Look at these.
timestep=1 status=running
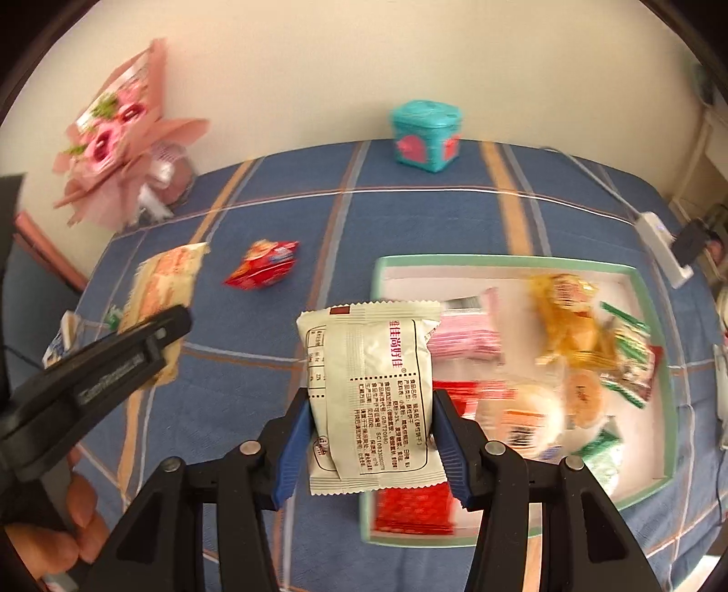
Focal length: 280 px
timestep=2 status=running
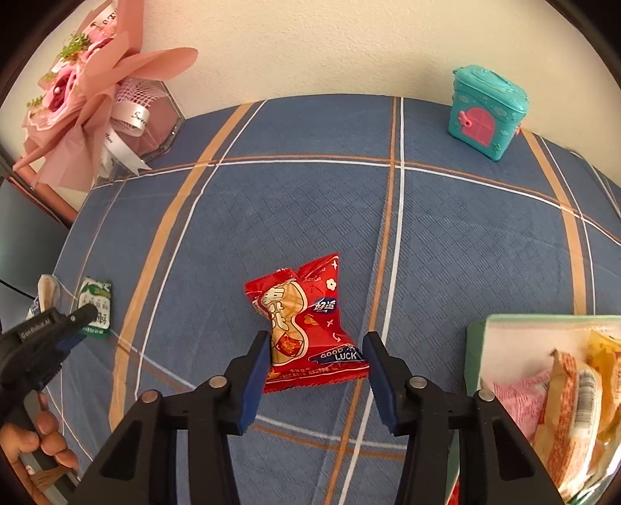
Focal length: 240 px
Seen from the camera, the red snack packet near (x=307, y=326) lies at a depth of 10.6 centimeters.
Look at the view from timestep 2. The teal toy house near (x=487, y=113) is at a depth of 14.3 centimeters.
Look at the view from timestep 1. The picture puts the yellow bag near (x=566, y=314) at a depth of 16.9 centimeters.
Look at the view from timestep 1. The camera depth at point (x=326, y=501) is 18.4 centimeters.
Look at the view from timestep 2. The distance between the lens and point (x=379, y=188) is 18.7 centimeters.
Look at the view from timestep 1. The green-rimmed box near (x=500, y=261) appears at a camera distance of 23.1 centimeters.
